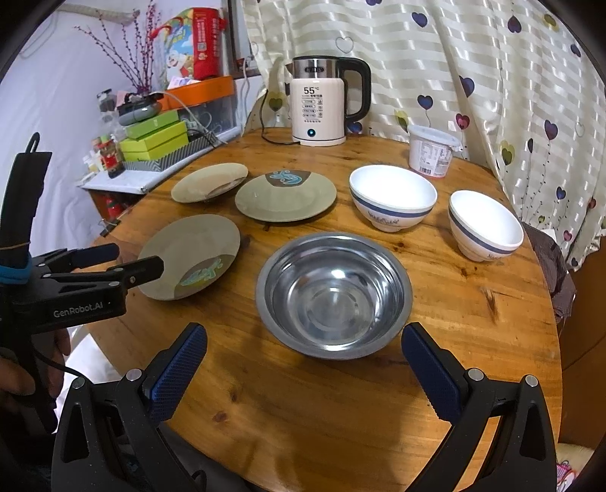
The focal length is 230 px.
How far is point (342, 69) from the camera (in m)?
0.421
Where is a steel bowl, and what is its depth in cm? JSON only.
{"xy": [333, 291], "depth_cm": 22.7}
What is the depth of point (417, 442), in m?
0.119
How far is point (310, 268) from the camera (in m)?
0.232
